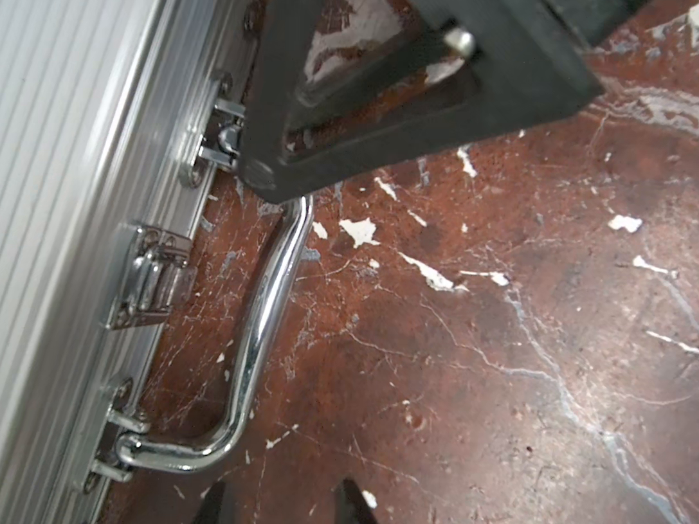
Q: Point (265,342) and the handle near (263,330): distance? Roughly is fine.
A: 4 millimetres
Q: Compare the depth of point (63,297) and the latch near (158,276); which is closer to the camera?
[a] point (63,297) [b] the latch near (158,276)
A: [a] point (63,297)
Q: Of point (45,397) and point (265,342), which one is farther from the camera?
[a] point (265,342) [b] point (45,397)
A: [a] point (265,342)
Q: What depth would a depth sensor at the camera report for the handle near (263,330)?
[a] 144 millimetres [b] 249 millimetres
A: [a] 144 millimetres
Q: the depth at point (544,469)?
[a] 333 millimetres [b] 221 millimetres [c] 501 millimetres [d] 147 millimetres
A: [d] 147 millimetres
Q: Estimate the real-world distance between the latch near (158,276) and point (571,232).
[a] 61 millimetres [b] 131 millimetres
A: [b] 131 millimetres
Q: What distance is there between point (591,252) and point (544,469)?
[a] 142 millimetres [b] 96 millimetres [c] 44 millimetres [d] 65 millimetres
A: [d] 65 millimetres
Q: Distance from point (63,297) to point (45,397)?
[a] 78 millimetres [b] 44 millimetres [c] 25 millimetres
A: [c] 25 millimetres
